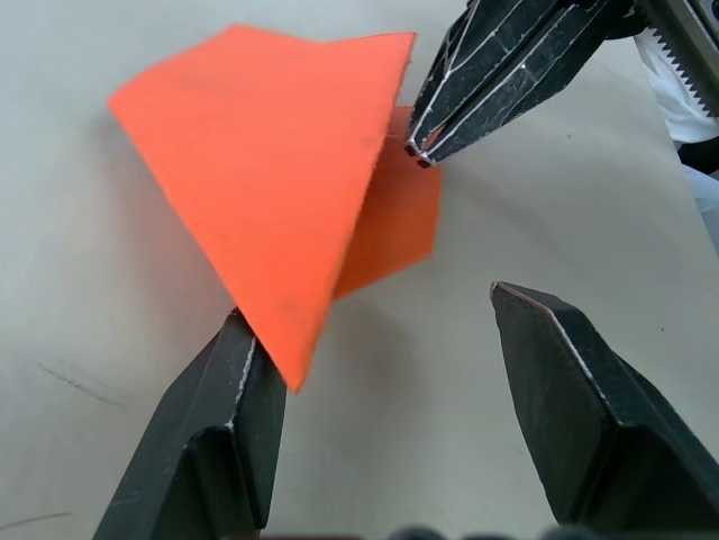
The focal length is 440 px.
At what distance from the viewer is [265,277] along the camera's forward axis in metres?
0.07

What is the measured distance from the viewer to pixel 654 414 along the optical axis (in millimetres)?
59

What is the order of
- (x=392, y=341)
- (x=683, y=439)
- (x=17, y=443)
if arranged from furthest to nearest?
(x=392, y=341) → (x=17, y=443) → (x=683, y=439)

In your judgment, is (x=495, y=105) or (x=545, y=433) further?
(x=495, y=105)

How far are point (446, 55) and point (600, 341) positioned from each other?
0.07m

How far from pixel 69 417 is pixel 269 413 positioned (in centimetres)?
5.8

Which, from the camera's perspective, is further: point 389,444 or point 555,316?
point 389,444

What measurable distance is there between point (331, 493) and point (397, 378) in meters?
0.04

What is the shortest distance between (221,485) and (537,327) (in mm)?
57

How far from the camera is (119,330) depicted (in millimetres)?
111

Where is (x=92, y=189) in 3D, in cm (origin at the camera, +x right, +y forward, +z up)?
(-8.2, 13.4, 2.4)

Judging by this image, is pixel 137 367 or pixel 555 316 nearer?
pixel 555 316

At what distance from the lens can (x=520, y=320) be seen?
0.281ft

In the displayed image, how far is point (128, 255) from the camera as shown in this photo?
0.407ft

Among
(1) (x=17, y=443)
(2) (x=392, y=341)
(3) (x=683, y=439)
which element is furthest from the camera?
(2) (x=392, y=341)

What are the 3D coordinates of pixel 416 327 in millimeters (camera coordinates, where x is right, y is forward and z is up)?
(17, 134, -18)

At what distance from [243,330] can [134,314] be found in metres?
0.06

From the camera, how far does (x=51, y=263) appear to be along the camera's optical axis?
0.12 meters

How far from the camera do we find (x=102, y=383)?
4.05 inches

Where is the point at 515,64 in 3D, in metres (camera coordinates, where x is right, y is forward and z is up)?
(0.037, 0.105, 0.049)

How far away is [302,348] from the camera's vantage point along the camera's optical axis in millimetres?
69

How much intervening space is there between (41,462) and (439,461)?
0.09 metres

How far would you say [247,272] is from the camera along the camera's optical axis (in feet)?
0.25
